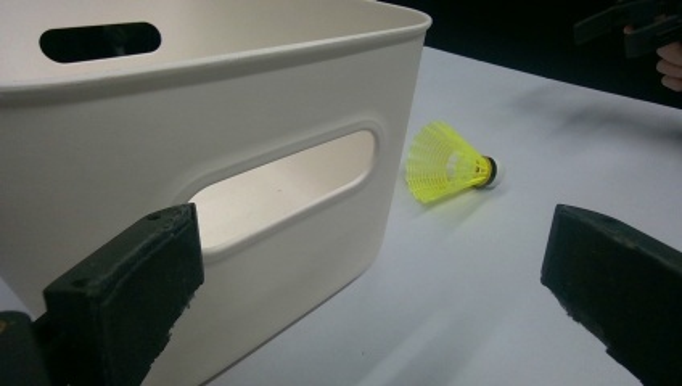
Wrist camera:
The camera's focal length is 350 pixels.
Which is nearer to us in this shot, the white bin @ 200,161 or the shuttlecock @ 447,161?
Should be the white bin.
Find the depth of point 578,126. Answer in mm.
Roughly 428mm from the viewpoint.
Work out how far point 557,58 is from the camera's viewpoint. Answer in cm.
I'd say 57.9cm.
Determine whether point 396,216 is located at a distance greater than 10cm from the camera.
yes
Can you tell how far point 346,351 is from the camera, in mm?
About 185mm.
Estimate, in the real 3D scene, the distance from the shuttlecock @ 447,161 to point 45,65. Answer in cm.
About 31.8cm apart.
